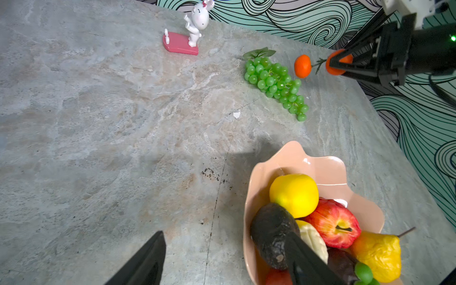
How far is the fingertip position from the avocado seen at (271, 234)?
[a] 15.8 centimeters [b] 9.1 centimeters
[b]
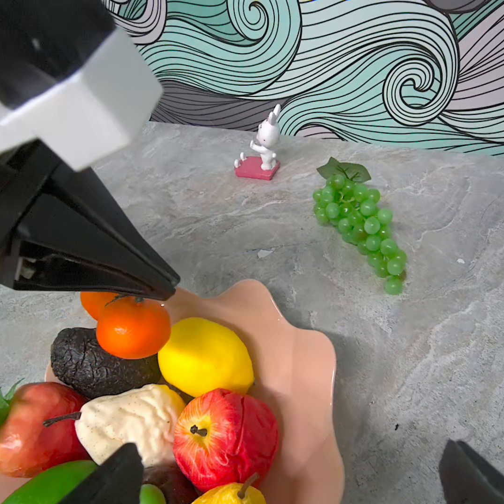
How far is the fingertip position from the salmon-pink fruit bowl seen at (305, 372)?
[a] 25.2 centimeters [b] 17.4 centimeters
[b]
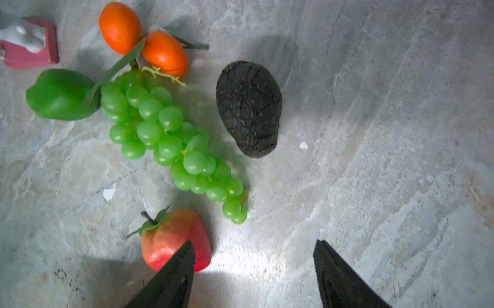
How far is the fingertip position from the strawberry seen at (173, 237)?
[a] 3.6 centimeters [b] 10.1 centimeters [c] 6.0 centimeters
[b]
